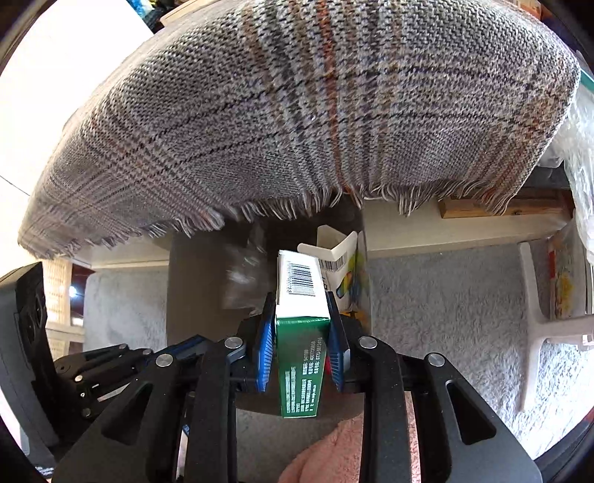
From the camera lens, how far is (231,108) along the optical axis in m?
0.085

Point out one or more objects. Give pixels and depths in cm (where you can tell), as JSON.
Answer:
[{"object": "green-and-white medicine box", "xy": [301, 334], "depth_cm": 9.3}, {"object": "white plastic stool leg", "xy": [535, 327]}]

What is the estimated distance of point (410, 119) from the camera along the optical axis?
0.284 feet

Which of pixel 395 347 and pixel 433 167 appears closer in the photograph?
pixel 433 167

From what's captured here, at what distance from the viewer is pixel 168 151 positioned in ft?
0.350

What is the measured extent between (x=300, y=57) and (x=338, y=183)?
0.306 feet

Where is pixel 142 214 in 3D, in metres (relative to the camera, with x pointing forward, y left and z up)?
(0.178, 0.144, 0.028)

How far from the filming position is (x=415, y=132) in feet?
0.310

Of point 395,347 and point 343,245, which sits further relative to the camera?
point 395,347

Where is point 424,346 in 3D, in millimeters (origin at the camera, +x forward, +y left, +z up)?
(310, -213, -170)

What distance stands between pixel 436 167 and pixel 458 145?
0.024m

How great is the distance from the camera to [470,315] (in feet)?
0.987

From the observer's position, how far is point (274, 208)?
17.8cm

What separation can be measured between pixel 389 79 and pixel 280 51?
0.043m

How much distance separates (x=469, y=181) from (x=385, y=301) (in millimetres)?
269

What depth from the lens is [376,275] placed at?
0.367 metres

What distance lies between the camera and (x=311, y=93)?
0.258ft

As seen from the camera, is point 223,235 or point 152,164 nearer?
point 152,164
